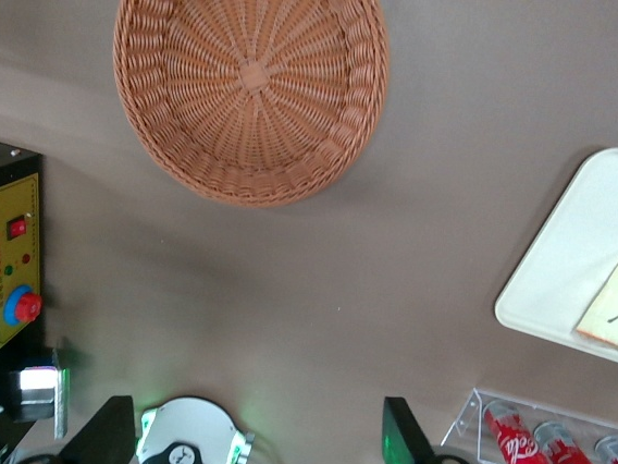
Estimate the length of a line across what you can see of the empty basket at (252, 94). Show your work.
Actual size ≈ 29.0 cm
Edge pixels: (122, 103), (383, 103)
Apparent size = 383 - 122 = 261 px
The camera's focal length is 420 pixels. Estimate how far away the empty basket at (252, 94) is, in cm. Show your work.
Distance = focal length * actual size / apparent size = 420 * 29.0 / 261 = 46.7 cm
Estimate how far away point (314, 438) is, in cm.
75.4
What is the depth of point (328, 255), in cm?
59.6
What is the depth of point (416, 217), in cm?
56.2
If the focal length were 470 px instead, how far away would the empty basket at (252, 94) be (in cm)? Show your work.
Distance = focal length * actual size / apparent size = 470 * 29.0 / 261 = 52.2 cm
